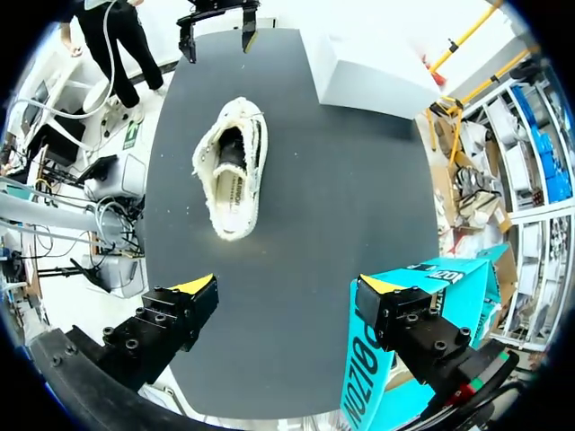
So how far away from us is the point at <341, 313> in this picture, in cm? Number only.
32.5
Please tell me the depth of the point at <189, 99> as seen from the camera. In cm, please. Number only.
34.7
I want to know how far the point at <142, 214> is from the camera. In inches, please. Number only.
34.4
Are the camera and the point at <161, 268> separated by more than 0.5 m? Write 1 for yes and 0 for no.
0
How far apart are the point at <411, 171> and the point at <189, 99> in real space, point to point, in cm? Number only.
56.5
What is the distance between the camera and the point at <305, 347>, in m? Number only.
0.309
